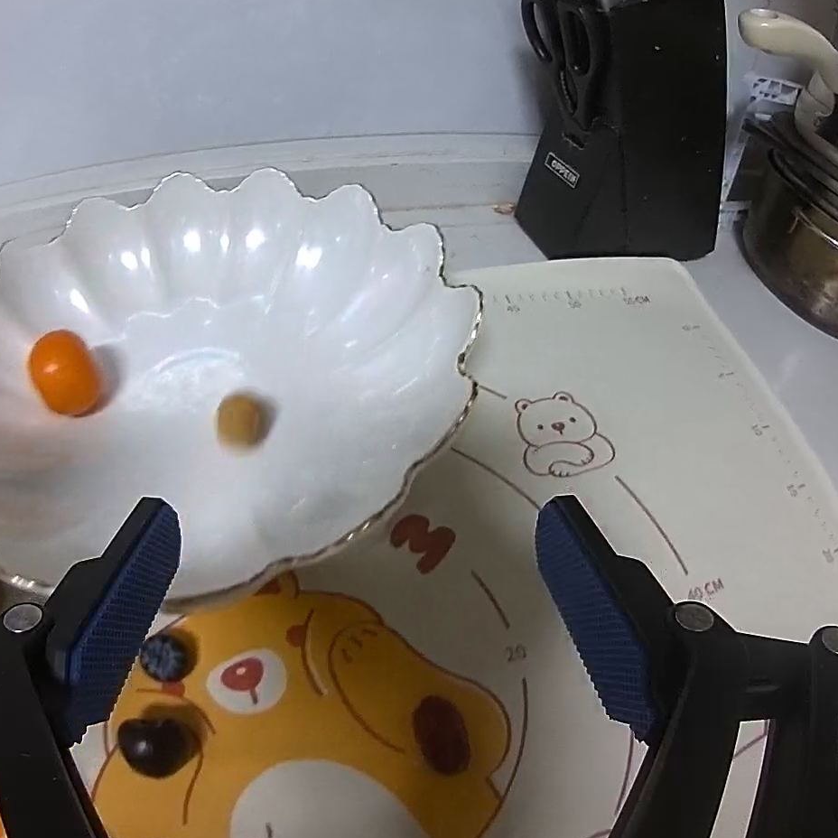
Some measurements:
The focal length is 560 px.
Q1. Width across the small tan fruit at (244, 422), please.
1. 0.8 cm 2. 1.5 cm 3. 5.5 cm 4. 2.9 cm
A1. 4

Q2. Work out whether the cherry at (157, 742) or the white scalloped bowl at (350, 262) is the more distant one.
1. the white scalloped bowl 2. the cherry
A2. 1

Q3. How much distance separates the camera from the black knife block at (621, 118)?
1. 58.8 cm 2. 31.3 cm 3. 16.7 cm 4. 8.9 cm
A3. 2

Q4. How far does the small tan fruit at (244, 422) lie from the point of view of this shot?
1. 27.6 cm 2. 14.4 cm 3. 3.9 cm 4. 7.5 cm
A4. 1

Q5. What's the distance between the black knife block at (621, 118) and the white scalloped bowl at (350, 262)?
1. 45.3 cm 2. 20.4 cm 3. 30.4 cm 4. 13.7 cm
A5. 2

